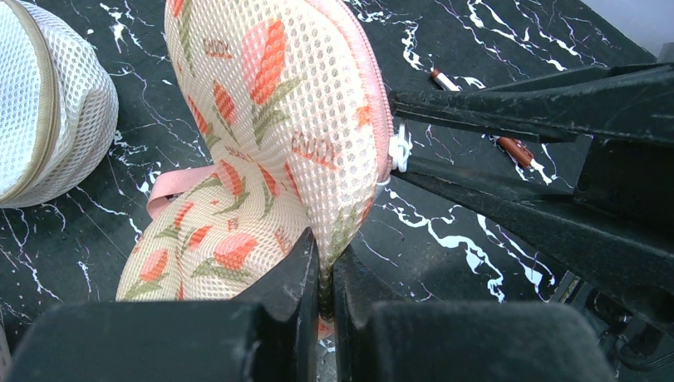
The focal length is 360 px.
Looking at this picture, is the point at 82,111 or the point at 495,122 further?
the point at 82,111

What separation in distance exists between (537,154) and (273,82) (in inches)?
14.17

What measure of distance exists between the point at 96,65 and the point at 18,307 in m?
0.196

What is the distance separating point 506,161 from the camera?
378 mm

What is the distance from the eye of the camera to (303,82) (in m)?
0.106

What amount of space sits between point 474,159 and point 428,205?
0.246 ft

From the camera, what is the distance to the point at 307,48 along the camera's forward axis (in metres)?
0.105

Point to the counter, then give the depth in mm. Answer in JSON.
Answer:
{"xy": [500, 32], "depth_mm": 431}

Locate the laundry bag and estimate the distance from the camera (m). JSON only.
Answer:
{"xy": [268, 116], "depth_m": 0.118}

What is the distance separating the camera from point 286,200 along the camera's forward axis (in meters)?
0.142

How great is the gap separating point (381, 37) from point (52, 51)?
0.303 m

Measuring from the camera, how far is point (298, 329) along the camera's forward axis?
0.229 feet

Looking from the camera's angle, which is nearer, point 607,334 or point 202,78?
point 202,78

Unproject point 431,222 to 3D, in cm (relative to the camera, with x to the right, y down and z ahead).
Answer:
(9.0, 3.0, 34.4)

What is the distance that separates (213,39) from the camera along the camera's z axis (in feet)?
0.426

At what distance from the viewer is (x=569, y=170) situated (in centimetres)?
38.7

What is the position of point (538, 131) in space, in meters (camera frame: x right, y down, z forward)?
(0.052, -0.015, 0.094)

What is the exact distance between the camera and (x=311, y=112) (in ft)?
0.347

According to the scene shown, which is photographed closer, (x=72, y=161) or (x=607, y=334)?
(x=72, y=161)
